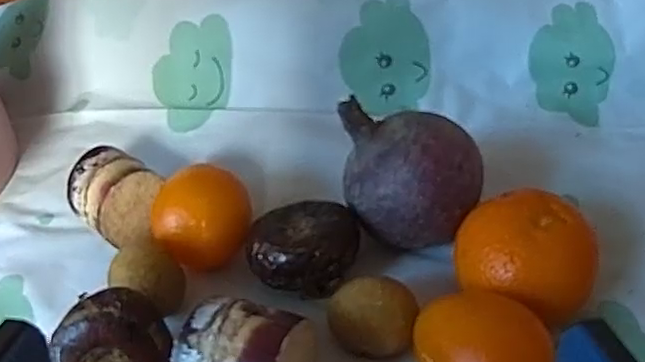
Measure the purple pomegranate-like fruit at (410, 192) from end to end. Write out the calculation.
Physical span ≈ 4.6 cm
Edge pixels: (410, 111), (410, 251)
Apparent span = 251 − 111 = 140 px
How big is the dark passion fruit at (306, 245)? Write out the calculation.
Physical span ≈ 3.6 cm
Edge pixels: (250, 230), (356, 260)
Apparent span = √((356 − 250)² + (260 − 230)²) = 110 px
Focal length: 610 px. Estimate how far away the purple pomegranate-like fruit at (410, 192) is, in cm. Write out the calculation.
Depth = focal length × physical span ÷ apparent span = 610 × 4.6 ÷ 140 = 20.0 cm
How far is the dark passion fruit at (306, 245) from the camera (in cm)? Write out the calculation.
Depth = focal length × physical span ÷ apparent span = 610 × 3.6 ÷ 110 = 20.0 cm
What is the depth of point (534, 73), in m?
0.275
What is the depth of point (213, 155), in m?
0.271
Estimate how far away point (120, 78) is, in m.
0.312
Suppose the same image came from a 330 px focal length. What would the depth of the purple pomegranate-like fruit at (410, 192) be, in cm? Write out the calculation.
Depth = focal length × physical span ÷ apparent span = 330 × 4.6 ÷ 140 = 10.8 cm
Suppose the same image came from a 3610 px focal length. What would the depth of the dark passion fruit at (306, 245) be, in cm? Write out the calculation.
Depth = focal length × physical span ÷ apparent span = 3610 × 3.6 ÷ 110 = 118.1 cm
